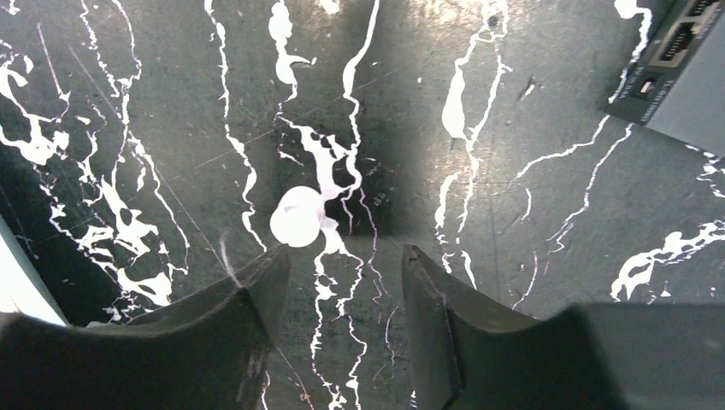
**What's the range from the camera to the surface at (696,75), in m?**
Roughly 0.120 m.

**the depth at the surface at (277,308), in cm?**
Roughly 12.3 cm.

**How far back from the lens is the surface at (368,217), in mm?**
Roughly 173 mm.

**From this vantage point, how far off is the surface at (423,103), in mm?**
Roughly 150 mm.

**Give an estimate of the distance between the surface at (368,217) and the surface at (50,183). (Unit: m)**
Roughly 0.147 m.

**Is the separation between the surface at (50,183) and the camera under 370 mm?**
Yes.

